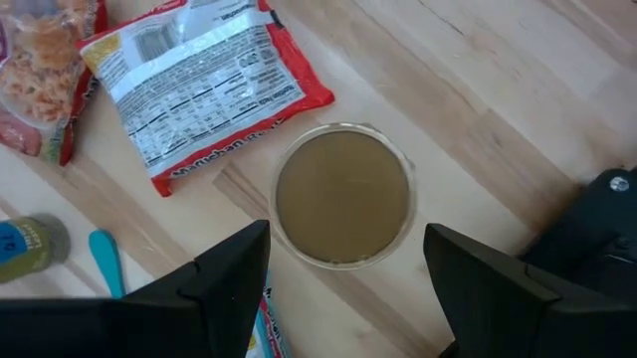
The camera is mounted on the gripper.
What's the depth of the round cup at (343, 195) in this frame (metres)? ~0.125 metres
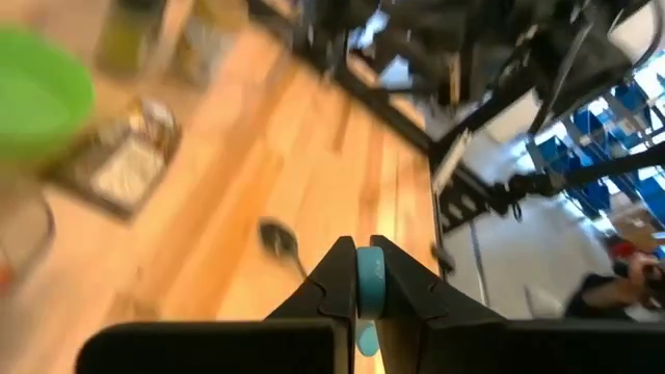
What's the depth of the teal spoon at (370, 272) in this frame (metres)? ~0.086 metres
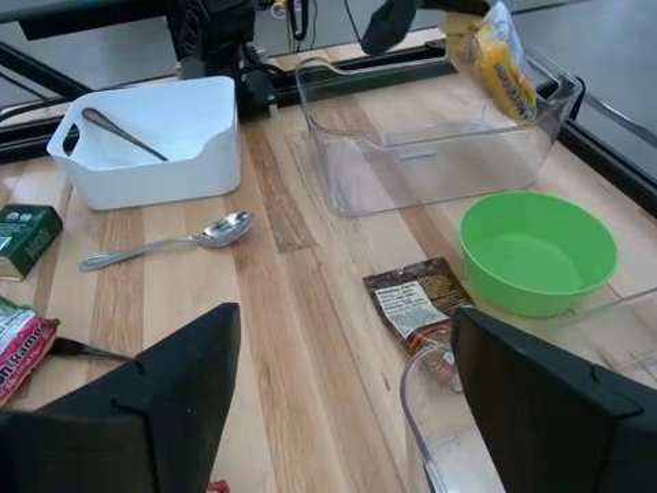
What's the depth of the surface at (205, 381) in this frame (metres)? ~0.080 metres
